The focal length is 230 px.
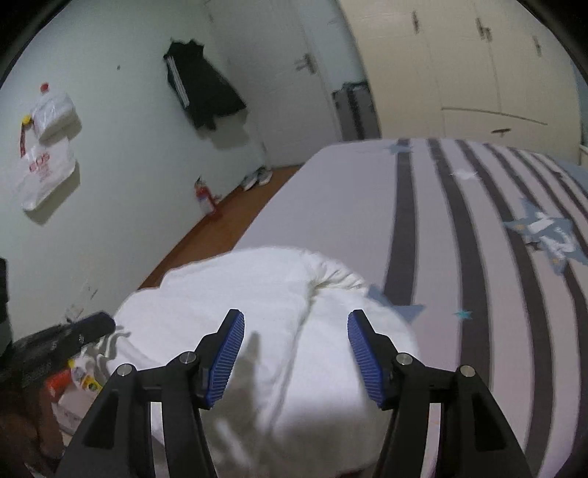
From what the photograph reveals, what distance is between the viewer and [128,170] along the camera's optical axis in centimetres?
118.5

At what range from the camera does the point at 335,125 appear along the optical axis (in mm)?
1778

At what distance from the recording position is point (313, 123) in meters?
1.841

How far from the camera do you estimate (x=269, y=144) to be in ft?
7.087

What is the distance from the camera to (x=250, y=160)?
2.349 m

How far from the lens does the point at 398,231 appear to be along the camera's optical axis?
11.22 inches

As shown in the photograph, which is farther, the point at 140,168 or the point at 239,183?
the point at 239,183

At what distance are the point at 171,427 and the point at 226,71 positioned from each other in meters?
2.562

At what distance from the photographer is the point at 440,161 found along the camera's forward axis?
1.324 ft

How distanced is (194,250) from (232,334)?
5.447ft

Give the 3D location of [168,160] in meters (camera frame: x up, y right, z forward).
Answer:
(0.736, -0.975, 1.484)

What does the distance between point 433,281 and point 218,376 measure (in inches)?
8.81

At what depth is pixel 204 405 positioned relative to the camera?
61 mm

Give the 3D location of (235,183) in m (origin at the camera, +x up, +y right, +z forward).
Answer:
(0.717, -0.596, 2.193)

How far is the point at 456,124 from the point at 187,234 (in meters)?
2.035

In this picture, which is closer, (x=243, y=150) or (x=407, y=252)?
(x=407, y=252)

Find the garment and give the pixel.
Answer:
(257, 294)
